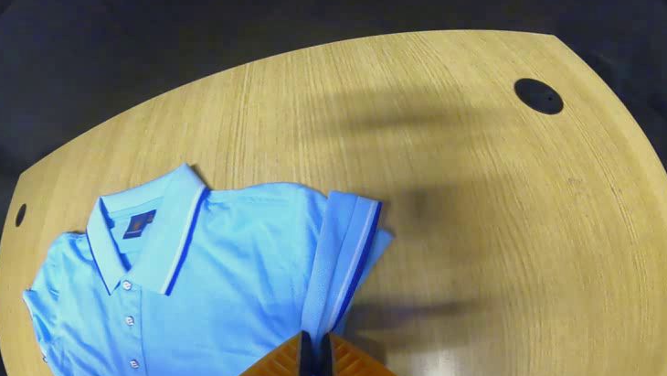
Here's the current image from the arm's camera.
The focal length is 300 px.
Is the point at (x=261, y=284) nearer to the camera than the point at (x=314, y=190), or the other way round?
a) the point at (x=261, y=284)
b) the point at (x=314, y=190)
a)
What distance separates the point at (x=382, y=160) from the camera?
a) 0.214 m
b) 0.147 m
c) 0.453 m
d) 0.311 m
a)
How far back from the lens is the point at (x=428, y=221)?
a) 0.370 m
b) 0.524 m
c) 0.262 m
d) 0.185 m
d)
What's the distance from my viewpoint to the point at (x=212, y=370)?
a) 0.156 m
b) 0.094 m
a)
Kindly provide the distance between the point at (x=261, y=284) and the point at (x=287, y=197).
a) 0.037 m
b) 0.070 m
b)
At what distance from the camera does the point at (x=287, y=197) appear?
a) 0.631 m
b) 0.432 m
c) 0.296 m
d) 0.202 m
d)
